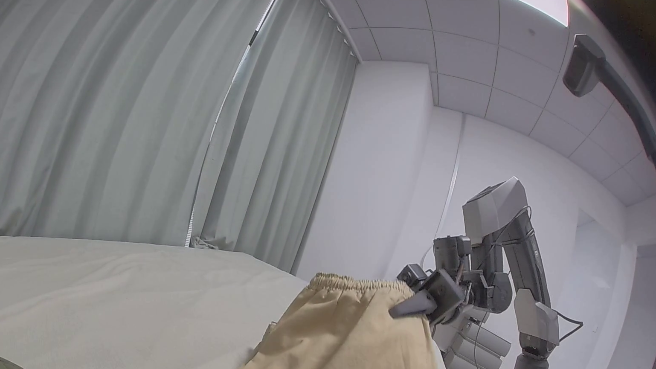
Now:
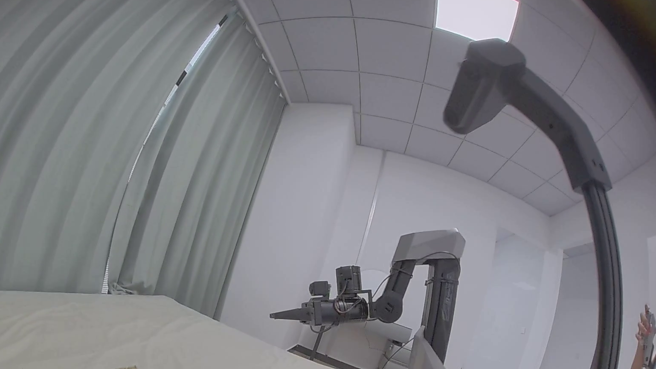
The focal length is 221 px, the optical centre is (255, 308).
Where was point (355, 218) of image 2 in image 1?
[436, 184]
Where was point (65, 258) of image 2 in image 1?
[150, 210]
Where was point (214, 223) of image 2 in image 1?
[293, 182]
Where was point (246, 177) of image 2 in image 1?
[324, 135]
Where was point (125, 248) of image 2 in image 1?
[208, 203]
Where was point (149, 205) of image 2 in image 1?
[232, 160]
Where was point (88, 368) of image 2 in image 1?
[195, 302]
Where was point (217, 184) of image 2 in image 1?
[296, 142]
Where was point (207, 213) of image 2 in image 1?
[286, 171]
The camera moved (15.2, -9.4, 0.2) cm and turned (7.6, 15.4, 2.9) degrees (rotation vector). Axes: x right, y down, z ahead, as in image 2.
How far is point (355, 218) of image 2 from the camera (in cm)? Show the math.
In image 1: (436, 184)
Lens distortion: too large to triangulate
Depth ~ 256.5 cm
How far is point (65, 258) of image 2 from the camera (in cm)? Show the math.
In image 1: (150, 210)
Lens distortion: too large to triangulate
Depth ~ 94.5 cm
